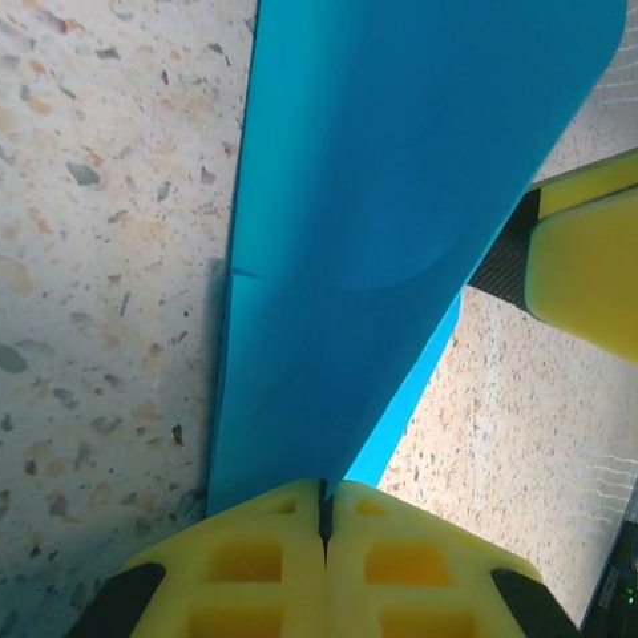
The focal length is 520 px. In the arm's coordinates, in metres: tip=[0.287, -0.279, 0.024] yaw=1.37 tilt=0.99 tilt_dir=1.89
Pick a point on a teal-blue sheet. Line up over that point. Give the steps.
Teal-blue sheet: at (404, 120)
Going straight down, the gripper lands at: (269, 489)
Gap right in the picture ≈ 0.017 m
Gap up in the picture ≈ 0.073 m
Picture right, in the arm's axes = (cos(yaw), sin(yaw)) = (cos(1.37), sin(1.37)) = (0.199, 0.980)
Picture up, in the arm's axes = (-sin(yaw), cos(yaw)) = (-0.980, 0.199)
Move = gap right × picture right + gap up × picture up = 0.017 × (0.199, 0.980) + 0.073 × (-0.980, 0.199) = (-0.068, 0.031) m
Goal = tip + move = (0.287, -0.279) + (-0.068, 0.031) = (0.219, -0.248) m
Length of the move = √((-0.068)² + 0.031²) = 0.075 m
Lined up before the move (within 0.02 m)? 0.075 ≥ 0.02, so no
